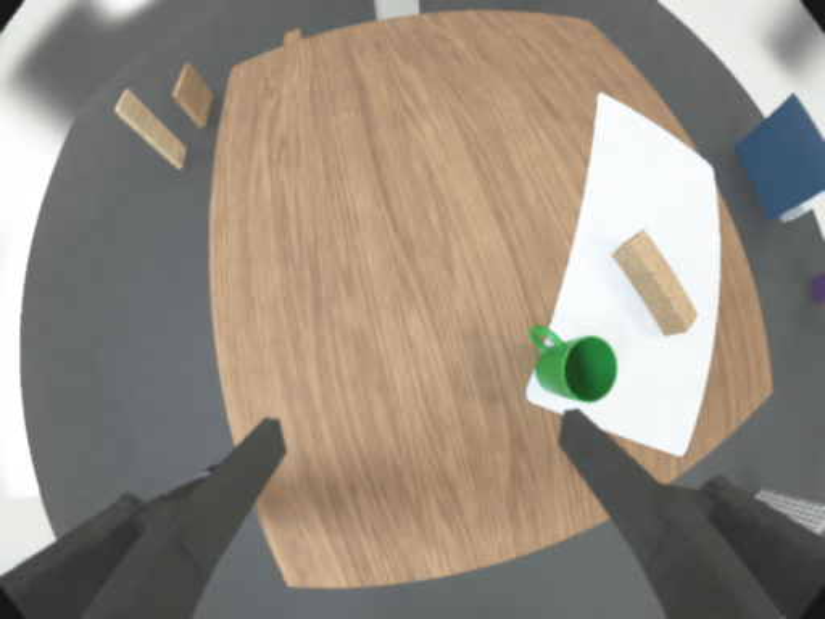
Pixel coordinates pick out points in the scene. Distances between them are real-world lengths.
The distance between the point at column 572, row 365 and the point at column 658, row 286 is 17.3 centimetres.
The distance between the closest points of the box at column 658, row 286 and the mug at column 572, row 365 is 15.1 centimetres.
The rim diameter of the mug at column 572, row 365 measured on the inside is 7.0 centimetres.
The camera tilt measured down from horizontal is 79°.
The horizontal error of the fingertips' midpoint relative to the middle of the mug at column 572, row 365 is 18.0 centimetres.
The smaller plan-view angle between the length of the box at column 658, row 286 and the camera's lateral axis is 54°.
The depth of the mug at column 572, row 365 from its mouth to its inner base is 9.0 centimetres.
